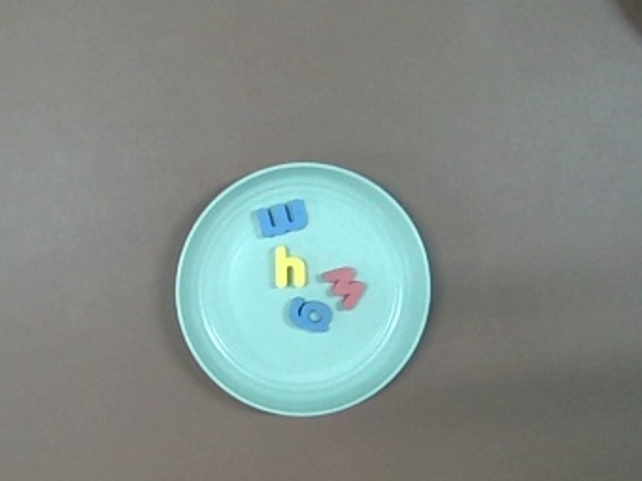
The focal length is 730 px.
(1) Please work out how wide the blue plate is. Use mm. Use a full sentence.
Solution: The true width of the blue plate is 198 mm.
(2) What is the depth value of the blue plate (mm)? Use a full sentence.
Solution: Looking through the camera, the blue plate is about 594 mm away.
